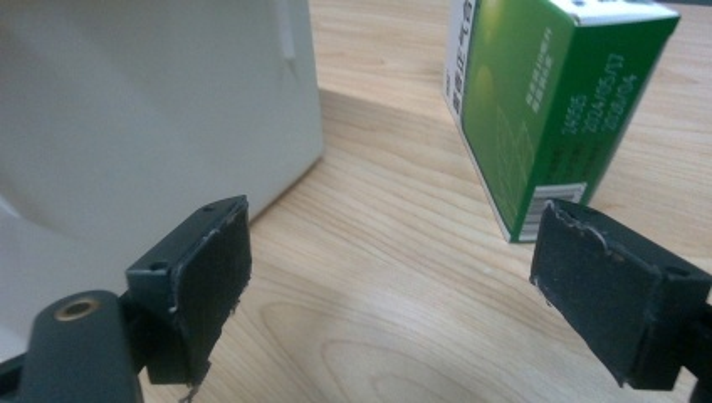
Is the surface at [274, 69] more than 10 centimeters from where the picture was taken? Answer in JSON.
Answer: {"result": true}
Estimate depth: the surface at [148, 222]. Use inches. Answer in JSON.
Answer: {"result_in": 5.1}
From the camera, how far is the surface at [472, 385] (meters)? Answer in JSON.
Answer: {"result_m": 0.119}
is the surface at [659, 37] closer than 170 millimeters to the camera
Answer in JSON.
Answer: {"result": true}
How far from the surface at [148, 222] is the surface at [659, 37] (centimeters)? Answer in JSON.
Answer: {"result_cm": 16.9}
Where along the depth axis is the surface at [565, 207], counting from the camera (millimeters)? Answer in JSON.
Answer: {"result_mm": 85}
